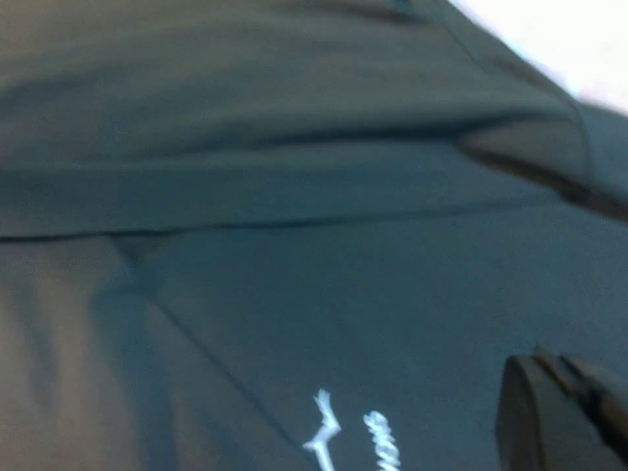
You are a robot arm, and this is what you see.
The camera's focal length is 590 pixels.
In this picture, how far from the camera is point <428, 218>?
34.2 centimetres

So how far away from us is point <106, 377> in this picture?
33.8 centimetres

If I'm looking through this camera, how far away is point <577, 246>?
32.7 centimetres

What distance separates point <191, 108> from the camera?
38.2 centimetres

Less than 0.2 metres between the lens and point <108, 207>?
nope

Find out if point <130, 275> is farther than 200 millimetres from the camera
yep

